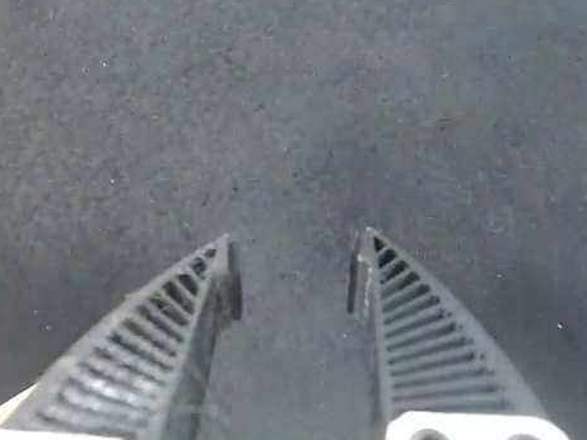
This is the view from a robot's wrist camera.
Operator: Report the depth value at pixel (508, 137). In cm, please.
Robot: About 17.6 cm.
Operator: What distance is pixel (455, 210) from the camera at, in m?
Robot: Pixel (455, 210) sits about 0.174 m away.
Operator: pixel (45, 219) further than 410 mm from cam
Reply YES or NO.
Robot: NO
